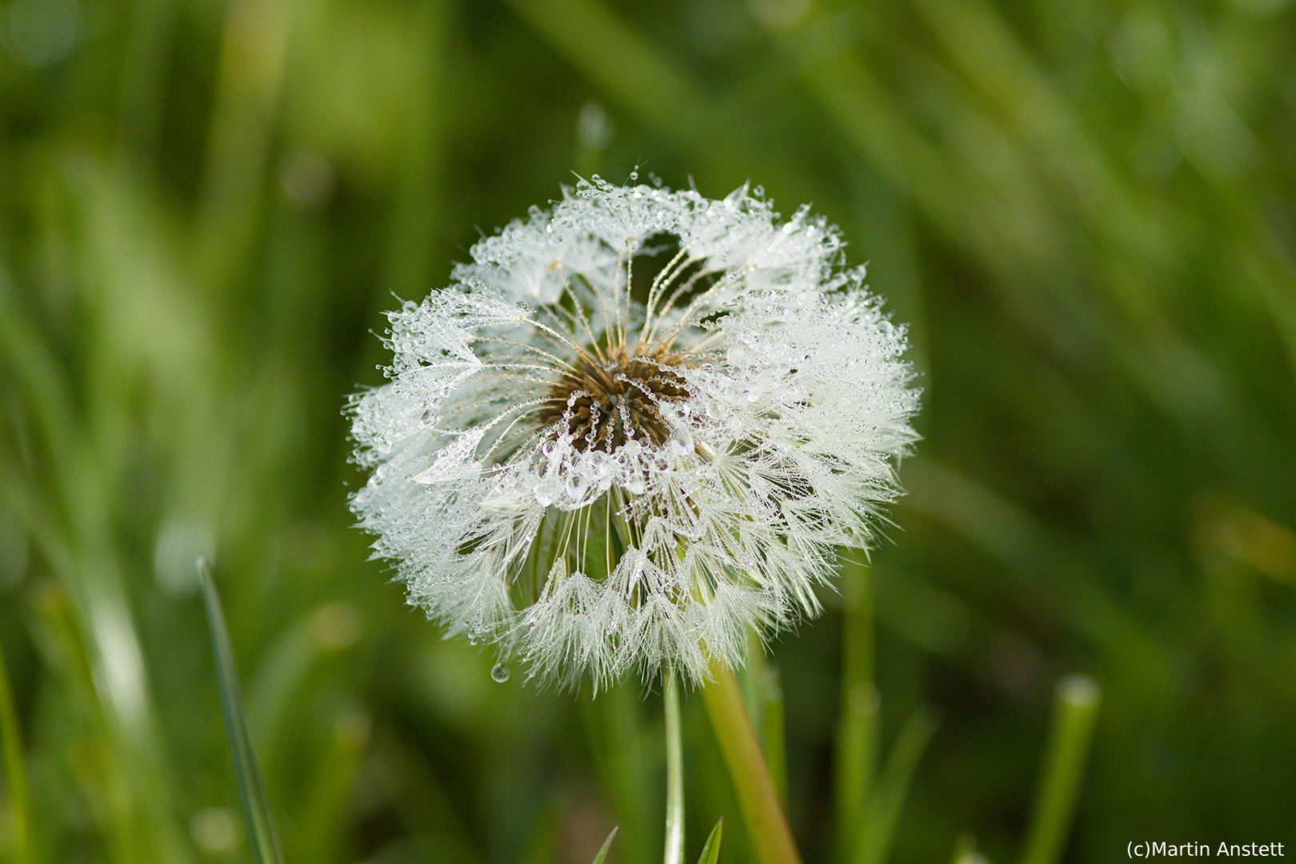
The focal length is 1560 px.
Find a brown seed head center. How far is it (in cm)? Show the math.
Pixel: (614, 399)
Opposite edges: (539, 422), (682, 378)
Span in pixels = sqrt((682 - 539)**2 + (422 - 378)**2) = 150 px
Physical span ~ 1.2 cm
Distance = focal length * physical span / span in pixels = 1560 * 1.2 / 150 = 12.5 cm
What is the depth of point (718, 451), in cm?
11.4
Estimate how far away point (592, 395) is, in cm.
12.2
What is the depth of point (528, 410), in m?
0.123
